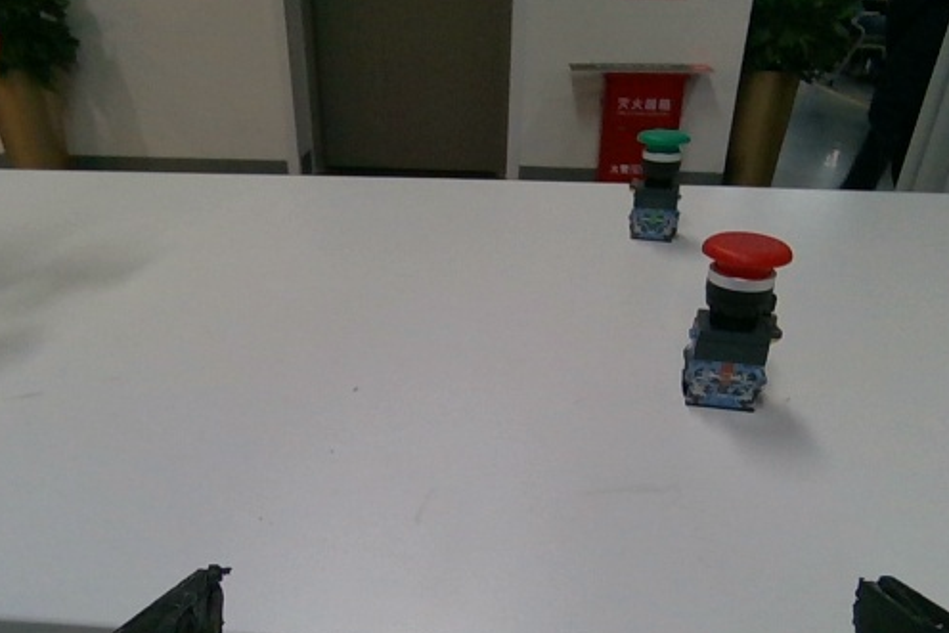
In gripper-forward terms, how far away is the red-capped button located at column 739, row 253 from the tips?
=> Roughly 9.6 inches
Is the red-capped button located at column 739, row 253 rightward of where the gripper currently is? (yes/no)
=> Yes
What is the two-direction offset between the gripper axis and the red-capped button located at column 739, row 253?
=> Right: 4.3 inches and down: 1.2 inches
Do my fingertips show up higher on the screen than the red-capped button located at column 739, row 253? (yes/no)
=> No
